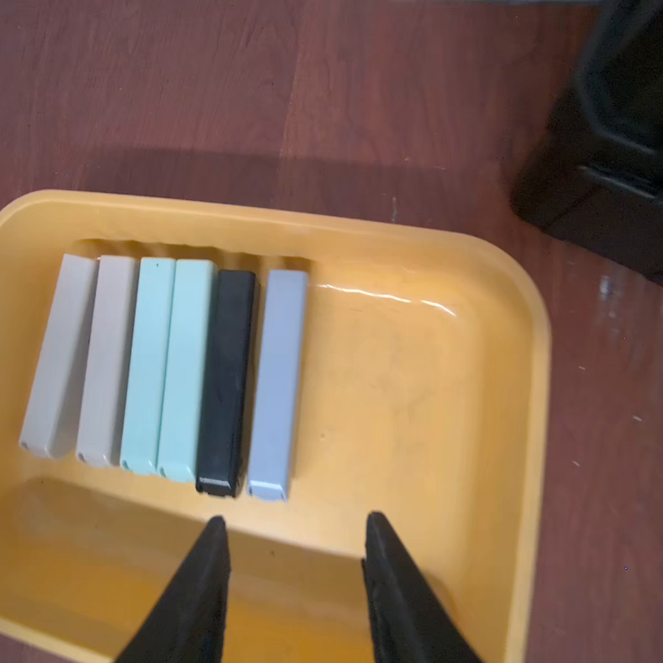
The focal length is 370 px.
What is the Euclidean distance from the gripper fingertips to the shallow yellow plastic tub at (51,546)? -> 28.8 cm from the fingertips.
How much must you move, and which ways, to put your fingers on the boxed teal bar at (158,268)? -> That's 10.5 cm left, 0.5 cm up and 19.1 cm forward.
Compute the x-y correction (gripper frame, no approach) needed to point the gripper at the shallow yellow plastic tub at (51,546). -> In the gripper frame, pointing the fingers straight at the shallow yellow plastic tub at (51,546) calls for a shift of 19.3 cm left and 17.8 cm down.
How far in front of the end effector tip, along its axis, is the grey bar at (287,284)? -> 17.2 cm more.
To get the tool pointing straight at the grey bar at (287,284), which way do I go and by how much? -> Just 1.3 cm left and 0.1 cm up.
